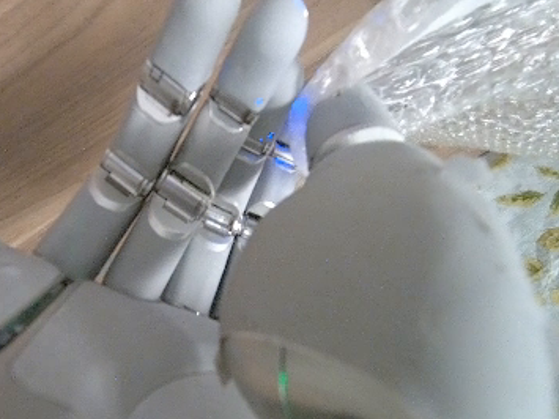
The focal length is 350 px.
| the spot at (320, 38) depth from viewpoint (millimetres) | 286 |
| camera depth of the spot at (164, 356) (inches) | 2.5 |
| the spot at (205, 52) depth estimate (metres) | 0.083 |
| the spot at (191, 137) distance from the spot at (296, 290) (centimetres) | 5.3 |
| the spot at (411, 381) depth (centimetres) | 5.1 |
